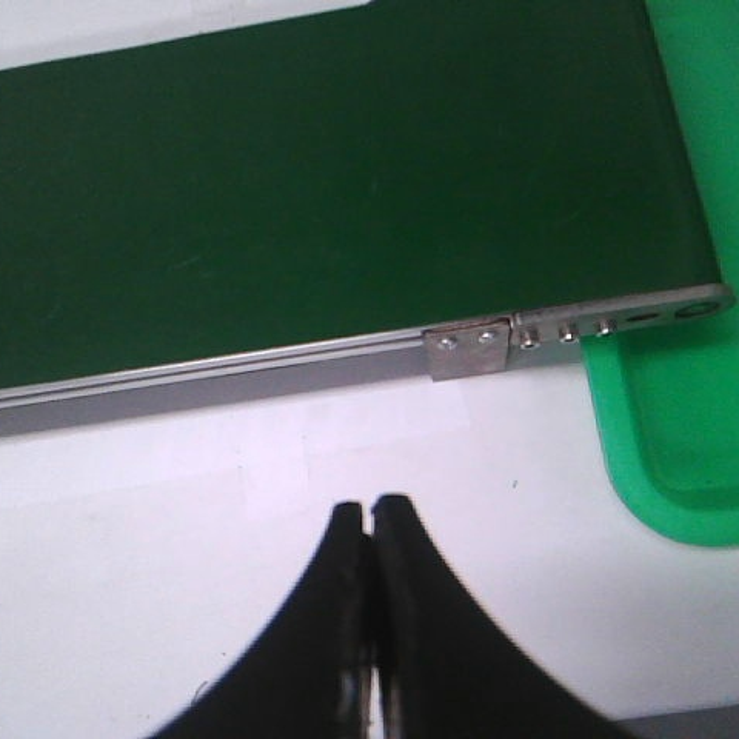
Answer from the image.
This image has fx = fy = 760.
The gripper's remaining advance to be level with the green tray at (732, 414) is 8 inches.
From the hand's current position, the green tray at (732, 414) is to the right.
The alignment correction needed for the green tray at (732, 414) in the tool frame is 6 inches to the right and 3 inches down.
